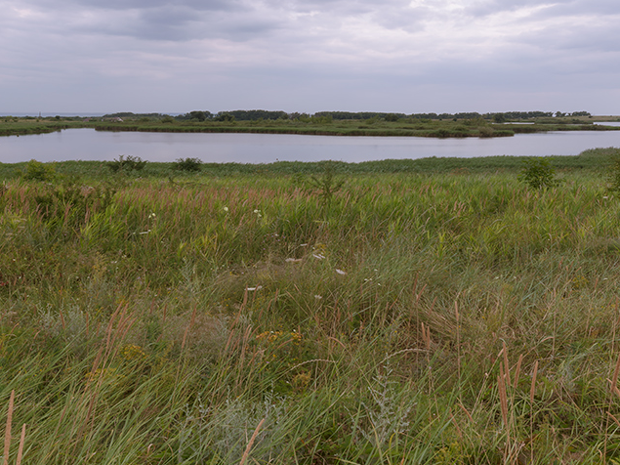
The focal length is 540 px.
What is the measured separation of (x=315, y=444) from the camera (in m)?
2.11

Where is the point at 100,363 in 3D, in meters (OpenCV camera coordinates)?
(-0.97, 0.60, 2.63)

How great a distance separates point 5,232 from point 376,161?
40.6 m

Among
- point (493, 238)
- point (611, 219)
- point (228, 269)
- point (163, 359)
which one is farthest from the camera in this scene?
point (611, 219)

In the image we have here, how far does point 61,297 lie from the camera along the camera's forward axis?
3.88 m

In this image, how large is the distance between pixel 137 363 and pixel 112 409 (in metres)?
0.49

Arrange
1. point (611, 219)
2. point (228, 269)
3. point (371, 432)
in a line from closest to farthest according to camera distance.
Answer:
point (371, 432), point (228, 269), point (611, 219)

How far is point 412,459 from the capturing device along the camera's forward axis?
6.02ft

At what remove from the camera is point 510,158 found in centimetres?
4437

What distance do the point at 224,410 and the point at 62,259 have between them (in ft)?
11.5

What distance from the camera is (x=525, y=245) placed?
5.55 metres

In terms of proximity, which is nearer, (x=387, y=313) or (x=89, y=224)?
(x=387, y=313)

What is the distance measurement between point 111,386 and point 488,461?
1.54 meters

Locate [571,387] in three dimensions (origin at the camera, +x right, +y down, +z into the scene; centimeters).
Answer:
(116, 68, 240)

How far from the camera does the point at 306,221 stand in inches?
259

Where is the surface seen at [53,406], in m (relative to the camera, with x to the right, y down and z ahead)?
(-0.99, 0.67, 2.21)

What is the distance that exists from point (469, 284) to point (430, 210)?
3202 mm

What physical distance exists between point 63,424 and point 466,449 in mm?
1452

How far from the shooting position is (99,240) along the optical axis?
5.74 metres

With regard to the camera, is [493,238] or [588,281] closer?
[588,281]

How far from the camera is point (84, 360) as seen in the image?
2.64 meters

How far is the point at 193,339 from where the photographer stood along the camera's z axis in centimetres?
294
